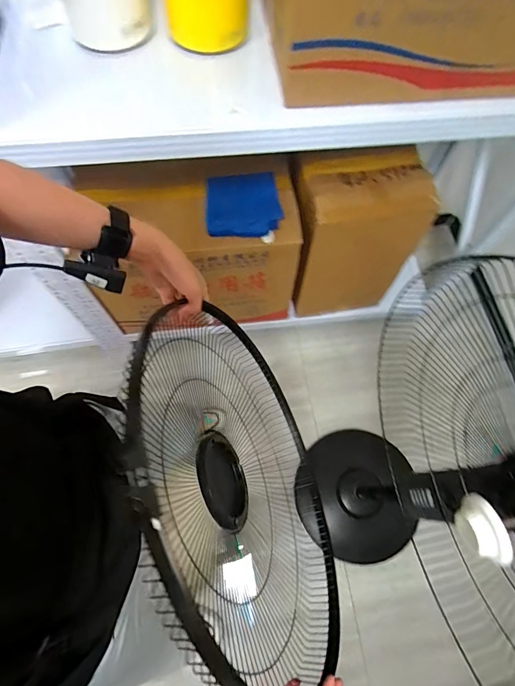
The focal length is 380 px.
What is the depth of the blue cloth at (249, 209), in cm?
96.8
